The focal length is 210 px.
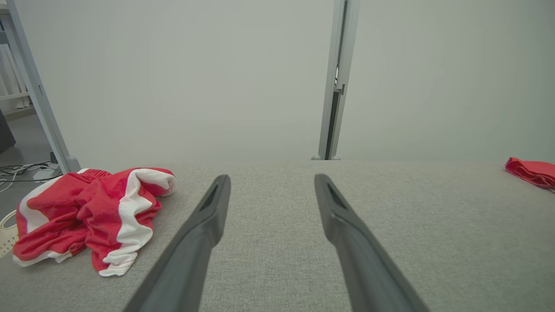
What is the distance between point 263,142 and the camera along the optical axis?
80.8cm

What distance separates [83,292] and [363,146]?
0.836 m

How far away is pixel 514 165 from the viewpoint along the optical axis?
0.446 m

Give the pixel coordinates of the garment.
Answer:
(93, 216)

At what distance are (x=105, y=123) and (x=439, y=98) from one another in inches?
47.21

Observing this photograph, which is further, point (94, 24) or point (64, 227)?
point (94, 24)

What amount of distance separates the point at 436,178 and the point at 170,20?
2.654 ft

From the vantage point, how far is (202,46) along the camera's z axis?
2.155 feet

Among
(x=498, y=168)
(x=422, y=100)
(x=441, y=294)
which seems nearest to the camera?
(x=441, y=294)

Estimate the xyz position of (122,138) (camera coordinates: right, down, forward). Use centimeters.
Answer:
(-57.2, -10.3, 77.7)

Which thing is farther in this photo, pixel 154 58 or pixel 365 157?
pixel 365 157

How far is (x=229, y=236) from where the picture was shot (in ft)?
0.874

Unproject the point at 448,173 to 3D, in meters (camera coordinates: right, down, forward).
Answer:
(0.361, 0.016, 0.437)

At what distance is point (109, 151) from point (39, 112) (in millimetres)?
271

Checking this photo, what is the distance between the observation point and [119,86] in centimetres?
69.6

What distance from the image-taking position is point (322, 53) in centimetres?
67.7

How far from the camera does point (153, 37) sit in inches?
25.10

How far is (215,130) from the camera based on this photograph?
781 millimetres
